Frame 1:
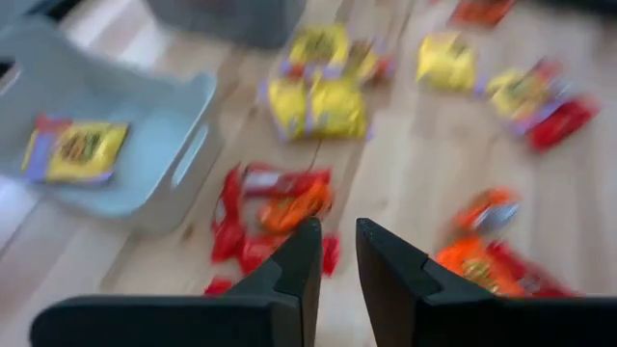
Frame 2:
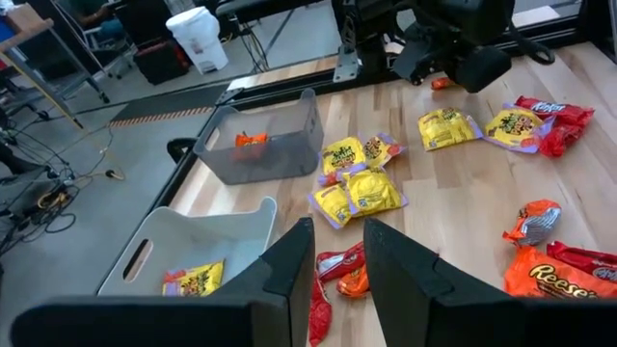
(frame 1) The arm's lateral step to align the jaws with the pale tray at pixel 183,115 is 6 in left.
